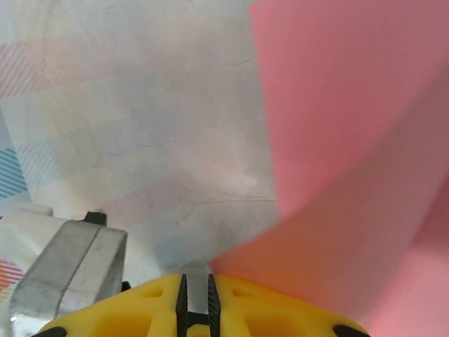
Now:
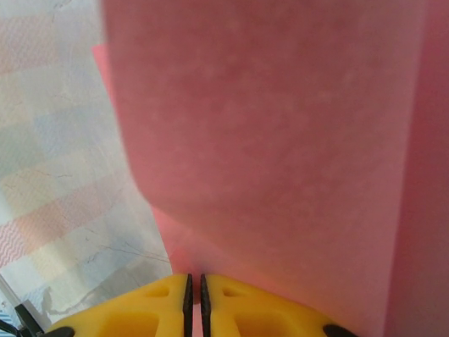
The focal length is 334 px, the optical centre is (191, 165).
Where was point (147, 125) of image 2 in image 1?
[269, 80]
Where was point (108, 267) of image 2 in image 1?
[200, 222]
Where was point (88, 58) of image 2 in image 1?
[216, 36]
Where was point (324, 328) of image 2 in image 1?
on the gripper
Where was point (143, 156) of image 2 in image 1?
[260, 107]
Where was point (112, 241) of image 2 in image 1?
[209, 196]
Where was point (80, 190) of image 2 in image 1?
[184, 154]
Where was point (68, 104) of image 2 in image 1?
[186, 78]
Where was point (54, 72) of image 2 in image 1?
[177, 52]
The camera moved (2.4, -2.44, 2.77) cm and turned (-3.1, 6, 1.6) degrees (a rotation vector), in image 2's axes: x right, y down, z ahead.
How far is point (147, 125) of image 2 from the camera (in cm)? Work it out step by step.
Match in image 1: (269, 80)
Lens distortion: small
Without the rotation = (269, 80) rotated by (3.1, -6, -1.6) degrees = (231, 61)
Parallax in x = 231 - 147 = 84 px
Pixels from centre = 231 - 191 = 40 px
Depth = (focal length * move right - pixels from centre * move ahead) / parallax = (334 * 2.4 - 40 * 2.77) / 84 = (801.6 - 110.8) / 84 = 690.8 / 84 = 8.2 cm
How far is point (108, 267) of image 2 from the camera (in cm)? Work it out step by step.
Match in image 1: (200, 222)
Lens distortion: small
Without the rotation = (200, 222) rotated by (3.1, -6, -1.6) degrees = (166, 204)
Parallax in y = 204 - 267 = -63 px
Pixels from centre = 204 - 165 = 39 px
Depth = (focal length * move down - pixels from centre * move ahead) / parallax = (334 * (-2.44) - 39 * 2.77) / (-63) = (-814.96 - 108.03) / (-63) = -922.99 / (-63) = 14.7 cm
